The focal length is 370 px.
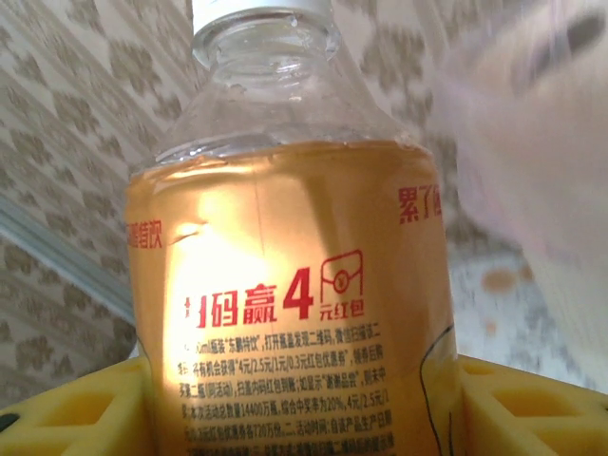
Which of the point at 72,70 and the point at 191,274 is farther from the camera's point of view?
the point at 72,70

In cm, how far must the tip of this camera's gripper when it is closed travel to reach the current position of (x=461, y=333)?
41.8

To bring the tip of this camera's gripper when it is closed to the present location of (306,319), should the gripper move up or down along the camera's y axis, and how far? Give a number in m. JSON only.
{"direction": "up", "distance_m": 0.021}

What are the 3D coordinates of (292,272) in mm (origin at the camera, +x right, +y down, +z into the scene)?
(-2, 7, 61)

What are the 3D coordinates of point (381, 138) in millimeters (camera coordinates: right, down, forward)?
(13, -16, 66)

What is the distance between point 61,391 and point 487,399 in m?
0.080

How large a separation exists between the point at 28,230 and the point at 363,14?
767 millimetres

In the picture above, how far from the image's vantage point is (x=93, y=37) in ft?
1.438

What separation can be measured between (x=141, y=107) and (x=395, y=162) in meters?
0.517

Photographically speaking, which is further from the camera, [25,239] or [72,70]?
[25,239]

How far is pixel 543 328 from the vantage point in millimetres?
407

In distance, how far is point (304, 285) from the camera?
2.41 inches

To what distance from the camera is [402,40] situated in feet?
1.216

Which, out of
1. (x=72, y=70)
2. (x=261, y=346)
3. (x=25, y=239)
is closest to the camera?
(x=261, y=346)

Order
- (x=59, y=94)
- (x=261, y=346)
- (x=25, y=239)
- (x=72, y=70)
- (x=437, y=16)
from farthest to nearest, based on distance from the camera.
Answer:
(x=25, y=239) → (x=59, y=94) → (x=72, y=70) → (x=437, y=16) → (x=261, y=346)

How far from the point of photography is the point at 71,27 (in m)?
0.434

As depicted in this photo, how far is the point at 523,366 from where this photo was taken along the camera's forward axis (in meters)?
0.392

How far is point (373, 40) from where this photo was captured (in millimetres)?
376

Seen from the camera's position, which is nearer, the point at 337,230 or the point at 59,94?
the point at 337,230

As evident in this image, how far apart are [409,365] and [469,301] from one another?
0.463 metres

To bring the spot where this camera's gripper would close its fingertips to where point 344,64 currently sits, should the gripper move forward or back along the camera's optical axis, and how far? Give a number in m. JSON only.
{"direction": "forward", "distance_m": 0.307}

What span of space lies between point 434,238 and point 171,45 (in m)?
0.452

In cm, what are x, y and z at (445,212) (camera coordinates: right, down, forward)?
(19.3, -2.1, 51.6)

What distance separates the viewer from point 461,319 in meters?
0.467

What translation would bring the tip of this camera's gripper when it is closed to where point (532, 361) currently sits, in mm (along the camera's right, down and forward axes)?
(239, 107, 297)

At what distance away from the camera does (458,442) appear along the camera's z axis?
0.226 feet

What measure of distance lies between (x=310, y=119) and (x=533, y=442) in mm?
63
